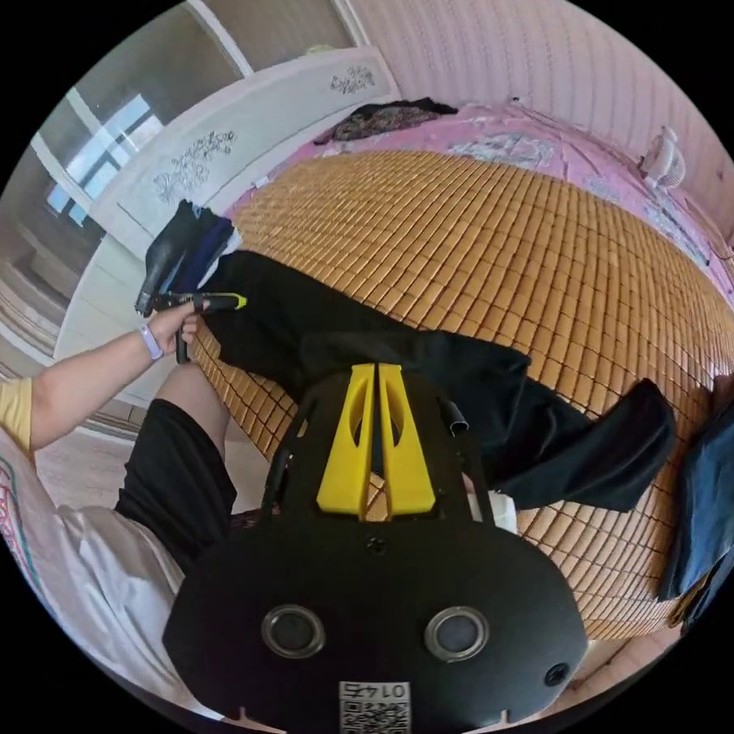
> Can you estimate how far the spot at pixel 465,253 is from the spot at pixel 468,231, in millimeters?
60
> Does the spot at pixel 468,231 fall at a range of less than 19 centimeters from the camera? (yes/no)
no
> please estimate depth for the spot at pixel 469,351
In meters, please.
0.250
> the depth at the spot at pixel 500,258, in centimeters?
30.8
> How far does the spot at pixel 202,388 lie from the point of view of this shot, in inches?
16.4
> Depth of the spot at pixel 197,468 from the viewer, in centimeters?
30.9
